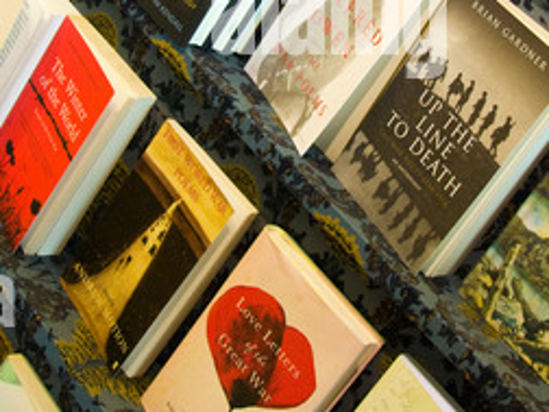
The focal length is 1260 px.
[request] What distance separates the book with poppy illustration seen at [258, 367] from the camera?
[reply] 0.993 m.
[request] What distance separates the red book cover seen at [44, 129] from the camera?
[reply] 1.146 m.
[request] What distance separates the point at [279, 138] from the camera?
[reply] 1.014 m.
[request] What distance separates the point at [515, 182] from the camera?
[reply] 0.930 m.
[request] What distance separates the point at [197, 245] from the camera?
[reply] 1.051 m.
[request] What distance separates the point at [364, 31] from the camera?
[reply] 0.995 m.
